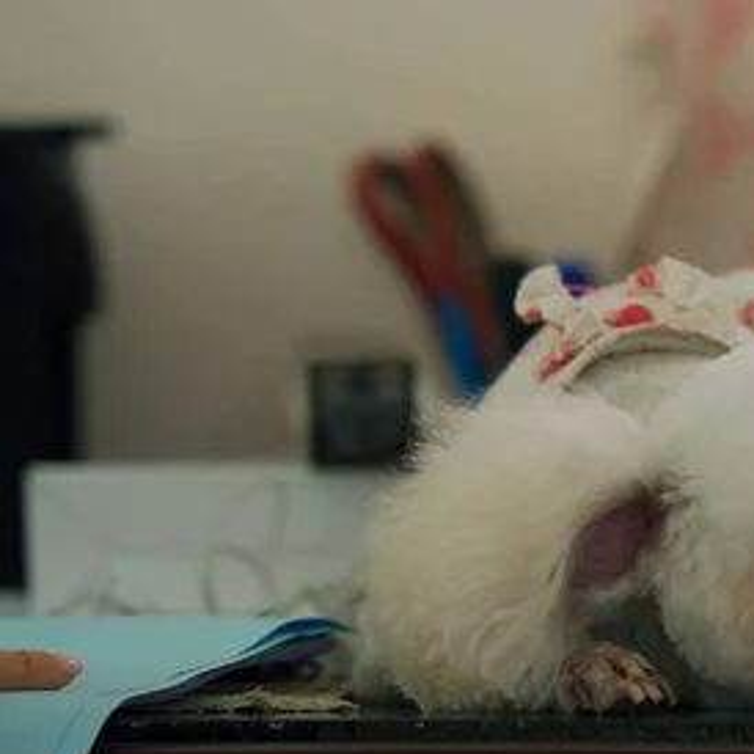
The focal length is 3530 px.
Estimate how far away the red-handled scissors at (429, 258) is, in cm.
151.5
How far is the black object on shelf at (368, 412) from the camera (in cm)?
129.1
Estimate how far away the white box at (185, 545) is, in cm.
124.9
